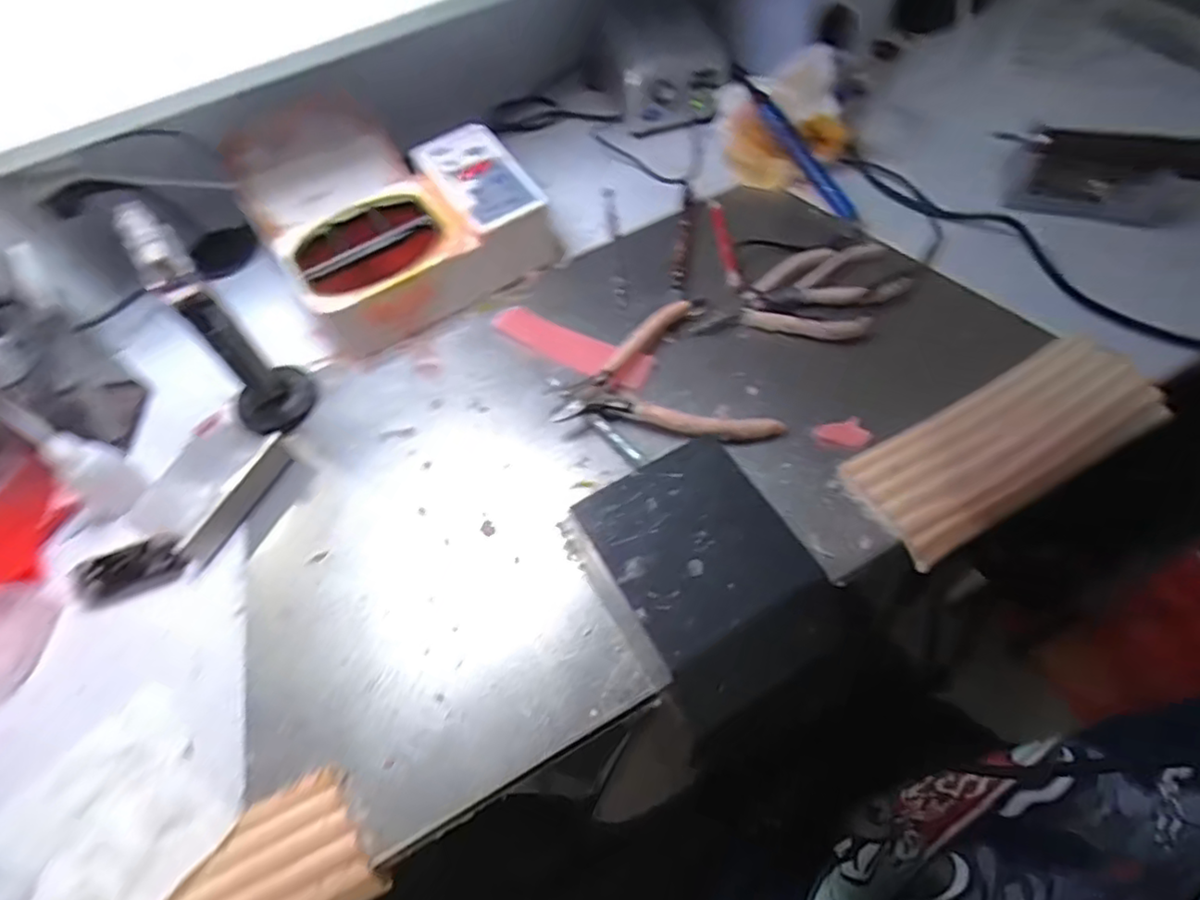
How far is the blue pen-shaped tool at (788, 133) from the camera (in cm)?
54.6
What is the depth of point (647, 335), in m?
0.445
